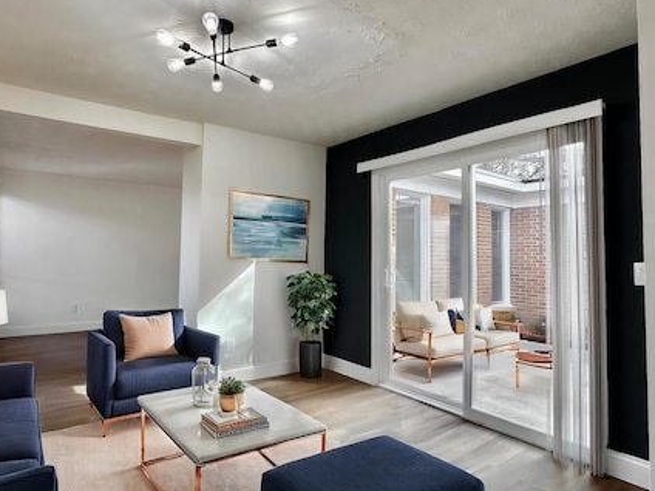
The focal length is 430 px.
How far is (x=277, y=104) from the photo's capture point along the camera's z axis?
379cm

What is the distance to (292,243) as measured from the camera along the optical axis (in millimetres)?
4995

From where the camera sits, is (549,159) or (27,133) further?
(27,133)

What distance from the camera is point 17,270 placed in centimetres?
668

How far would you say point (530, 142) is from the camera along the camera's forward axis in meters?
3.29

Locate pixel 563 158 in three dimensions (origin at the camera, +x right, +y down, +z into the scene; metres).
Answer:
(1.61, -0.60, 3.00)

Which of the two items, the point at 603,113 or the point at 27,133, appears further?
the point at 27,133

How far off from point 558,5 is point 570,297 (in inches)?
70.1

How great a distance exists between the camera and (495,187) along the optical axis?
3654mm

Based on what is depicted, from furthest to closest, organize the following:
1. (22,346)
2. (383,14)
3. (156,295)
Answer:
1. (156,295)
2. (22,346)
3. (383,14)

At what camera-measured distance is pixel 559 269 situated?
2.97 meters

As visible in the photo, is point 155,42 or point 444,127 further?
point 444,127

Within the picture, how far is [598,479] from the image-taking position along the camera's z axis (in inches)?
107

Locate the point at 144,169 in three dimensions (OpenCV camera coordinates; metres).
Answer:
(-2.86, -1.20, 6.52)

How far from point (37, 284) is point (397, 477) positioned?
286 inches

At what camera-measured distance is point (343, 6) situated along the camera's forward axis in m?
2.32

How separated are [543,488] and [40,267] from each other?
7.44 m

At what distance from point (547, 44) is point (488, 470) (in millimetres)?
2723

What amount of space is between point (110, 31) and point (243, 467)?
9.31ft

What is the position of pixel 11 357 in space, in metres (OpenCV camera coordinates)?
(-3.98, 1.40, 5.25)

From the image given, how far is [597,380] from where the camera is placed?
9.18 feet

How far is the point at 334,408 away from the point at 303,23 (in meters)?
3.03

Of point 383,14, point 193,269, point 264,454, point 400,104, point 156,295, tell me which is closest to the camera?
point 383,14
